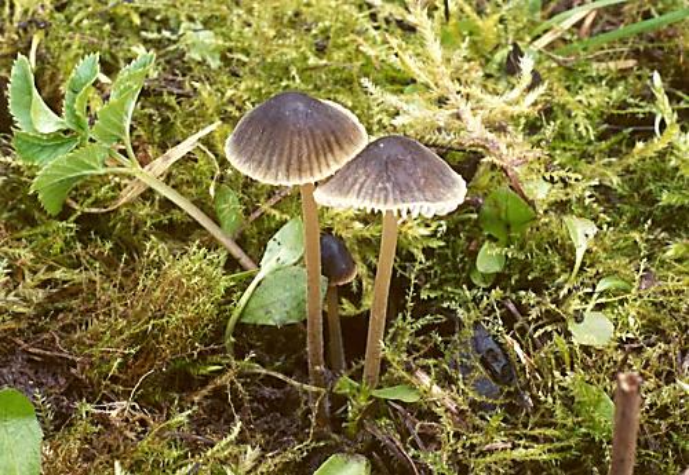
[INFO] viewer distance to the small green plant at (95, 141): 0.256 m.
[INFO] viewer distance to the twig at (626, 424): 0.169 m.
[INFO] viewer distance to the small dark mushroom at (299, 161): 0.209 m.
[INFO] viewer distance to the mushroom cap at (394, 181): 0.208 m.
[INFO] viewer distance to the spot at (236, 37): 0.299 m.
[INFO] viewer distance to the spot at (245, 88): 0.283 m.
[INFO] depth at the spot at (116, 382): 0.232 m.
